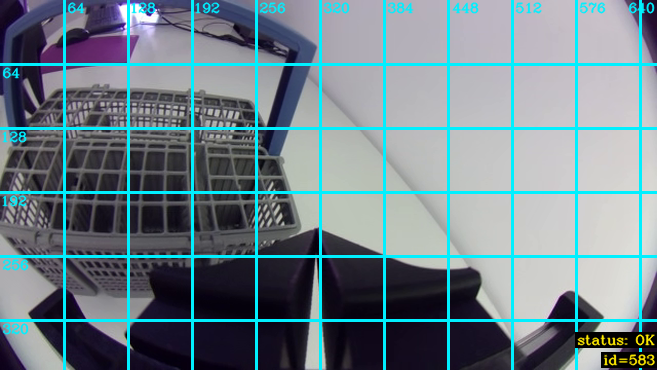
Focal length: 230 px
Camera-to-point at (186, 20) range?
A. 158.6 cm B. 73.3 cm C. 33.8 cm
B. 73.3 cm
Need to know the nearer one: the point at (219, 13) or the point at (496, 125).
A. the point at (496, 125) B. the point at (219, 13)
B. the point at (219, 13)
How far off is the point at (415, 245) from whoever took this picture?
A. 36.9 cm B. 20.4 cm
A. 36.9 cm
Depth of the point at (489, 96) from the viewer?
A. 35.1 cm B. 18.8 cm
A. 35.1 cm
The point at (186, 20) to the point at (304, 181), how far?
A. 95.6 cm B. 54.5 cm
A. 95.6 cm
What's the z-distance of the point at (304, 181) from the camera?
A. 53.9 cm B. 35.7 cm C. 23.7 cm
B. 35.7 cm
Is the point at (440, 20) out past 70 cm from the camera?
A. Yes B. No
B. No
